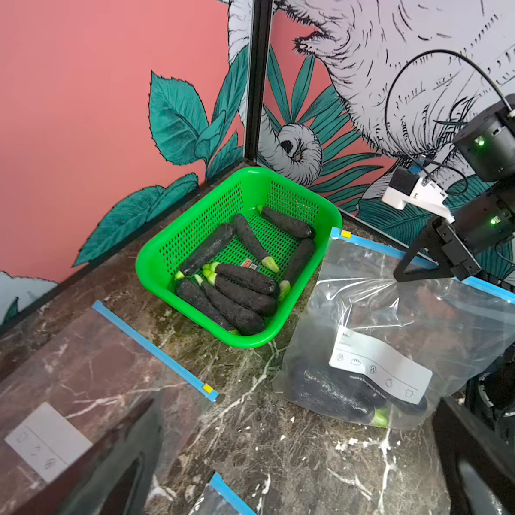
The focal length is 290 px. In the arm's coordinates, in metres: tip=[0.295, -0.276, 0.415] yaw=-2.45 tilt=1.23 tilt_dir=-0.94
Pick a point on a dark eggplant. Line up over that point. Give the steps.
Dark eggplant: at (337, 392)
Going straight down, the gripper lands at: (245, 508)
Offset right in the picture ≈ 0.125 m
Offset up in the picture ≈ 0.129 m
Picture right, in the arm's axes = (cos(yaw), sin(yaw)) = (cos(-2.45), sin(-2.45)) = (-0.770, -0.638)
Picture up, in the arm's axes = (-sin(yaw), cos(yaw)) = (0.638, -0.770)
Move = offset right * picture right + offset up * picture up = 0.125 * (-0.770, -0.638) + 0.129 * (0.638, -0.770) = (-0.014, -0.179) m
Target = tip + move = (0.295, -0.276) + (-0.014, -0.179) = (0.281, -0.455) m
Distance to move = sqrt((-0.014)^2 + (-0.179)^2) = 0.180 m
Lined up to begin with (within 0.02 m)? 0.180 >= 0.02, so no
